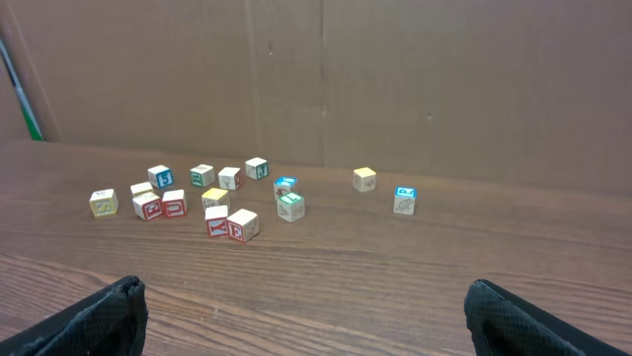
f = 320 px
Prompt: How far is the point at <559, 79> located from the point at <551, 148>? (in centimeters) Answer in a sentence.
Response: Measured in 3D, the distance from the point at <559, 79> to the point at <551, 148> is 11.1 cm.

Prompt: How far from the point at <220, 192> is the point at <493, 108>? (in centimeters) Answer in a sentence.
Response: As the crow flies, the point at <493, 108> to the point at <220, 192> is 45.7 cm.

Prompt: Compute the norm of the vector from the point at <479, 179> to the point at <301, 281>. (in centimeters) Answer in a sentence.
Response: A straight line from the point at <479, 179> to the point at <301, 281> would be 39.5 cm long.

